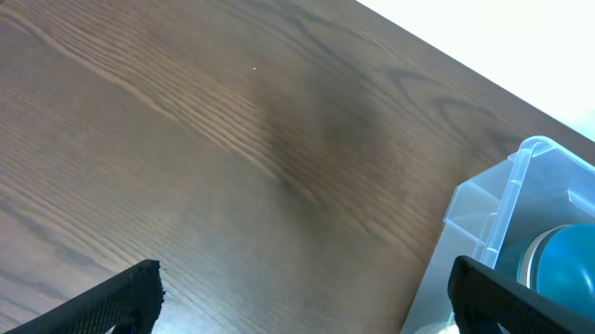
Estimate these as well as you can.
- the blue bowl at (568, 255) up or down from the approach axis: down
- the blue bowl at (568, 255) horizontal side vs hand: right
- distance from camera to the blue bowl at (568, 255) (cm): 33.4
